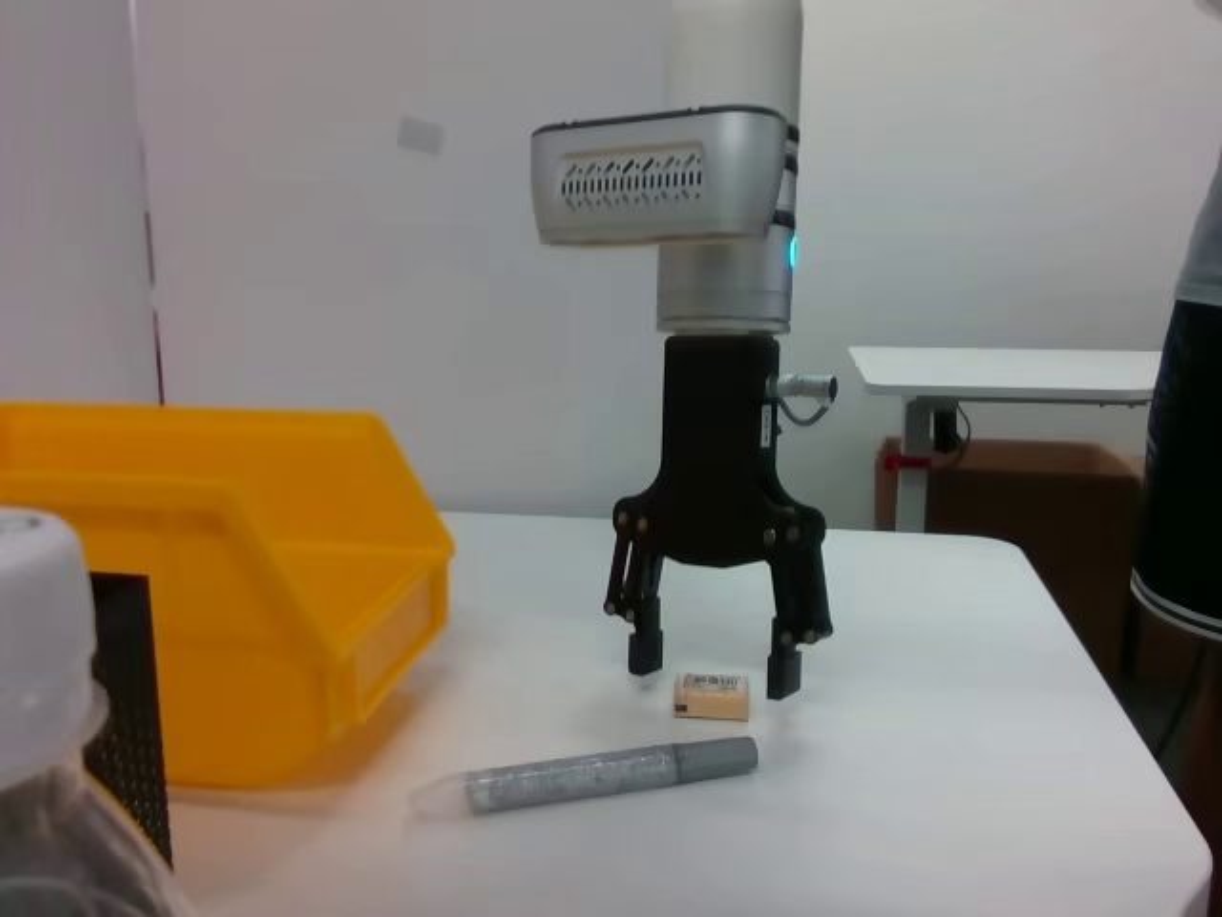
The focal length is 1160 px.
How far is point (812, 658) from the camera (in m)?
0.553
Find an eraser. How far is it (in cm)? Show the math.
Pixel: (711, 694)
Opposite edges: (675, 695), (749, 698)
Size in the image = √((749 - 675)² + (698 - 695)²) = 74 px
Real size ≈ 3.1 cm
Distance = focal length × real size / size in the image = 1160 × 3.1 / 74 = 48.6 cm
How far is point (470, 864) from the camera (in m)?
0.381
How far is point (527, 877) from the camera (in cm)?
37.4
